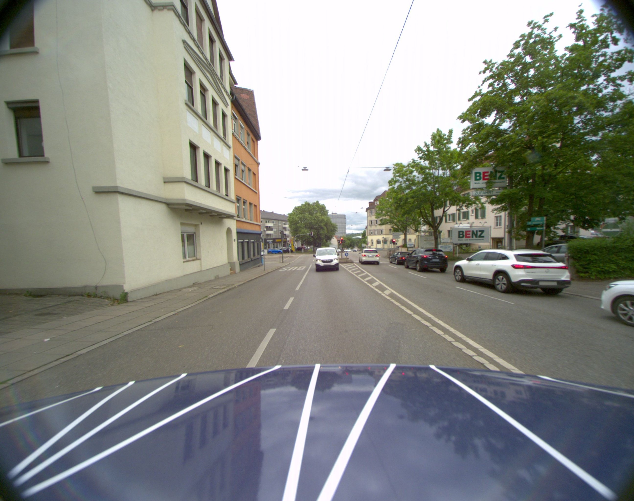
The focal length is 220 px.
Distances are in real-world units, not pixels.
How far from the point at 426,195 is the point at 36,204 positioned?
2326 centimetres

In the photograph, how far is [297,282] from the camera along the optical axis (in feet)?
39.6

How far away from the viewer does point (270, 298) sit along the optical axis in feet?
26.9

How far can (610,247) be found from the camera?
919 cm

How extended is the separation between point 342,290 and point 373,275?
209 inches

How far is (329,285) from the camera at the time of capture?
10579mm

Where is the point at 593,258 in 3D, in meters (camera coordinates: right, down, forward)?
(11.64, 0.22, 9.40)

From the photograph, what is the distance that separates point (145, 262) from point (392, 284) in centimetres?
1019

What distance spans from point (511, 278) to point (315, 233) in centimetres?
6428

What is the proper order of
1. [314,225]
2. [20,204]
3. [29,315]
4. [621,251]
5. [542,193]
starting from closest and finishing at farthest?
[29,315] < [20,204] < [621,251] < [542,193] < [314,225]

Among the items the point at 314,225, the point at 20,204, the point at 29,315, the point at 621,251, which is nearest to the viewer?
the point at 29,315

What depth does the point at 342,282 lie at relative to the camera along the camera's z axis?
11.4 meters

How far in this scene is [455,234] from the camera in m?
27.5

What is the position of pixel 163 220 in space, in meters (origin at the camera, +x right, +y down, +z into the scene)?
(-6.36, -1.35, 9.13)

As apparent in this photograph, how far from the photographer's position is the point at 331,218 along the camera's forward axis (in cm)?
7886

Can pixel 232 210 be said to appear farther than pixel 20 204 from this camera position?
Yes

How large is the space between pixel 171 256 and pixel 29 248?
12.6 feet

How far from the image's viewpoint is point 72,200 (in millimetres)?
7011

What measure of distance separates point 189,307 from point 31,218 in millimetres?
5683

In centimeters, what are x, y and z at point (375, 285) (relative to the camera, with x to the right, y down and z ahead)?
(262, 147, 1019)

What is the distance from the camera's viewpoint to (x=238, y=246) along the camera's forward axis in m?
17.9

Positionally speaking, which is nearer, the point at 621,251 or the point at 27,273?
the point at 27,273

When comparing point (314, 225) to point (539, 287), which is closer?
point (539, 287)
